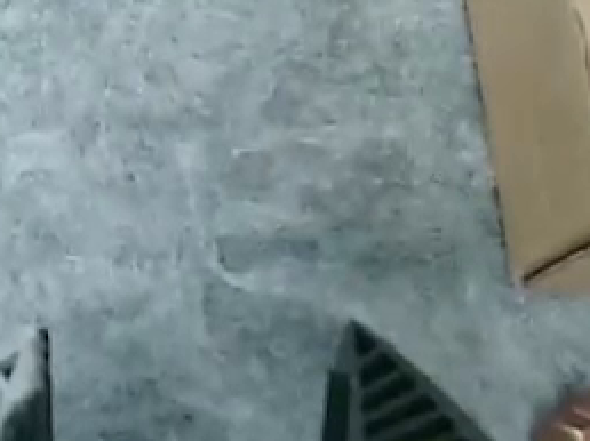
Operator: is the camera less than 11in away from point (67, 316)
Answer in JSON.
Robot: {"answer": true}
Operator: how far point (460, 339) from point (554, 211)
(in inches) Answer in JSON.
Robot: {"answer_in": 1.1}
Operator: Compute the depth of point (554, 211) in camera coordinates. (in inches) Answer in JSON.
Robot: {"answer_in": 7.3}
Operator: how far between point (67, 316) and point (497, 103)
(in inches) Answer in JSON.
Robot: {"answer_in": 3.6}
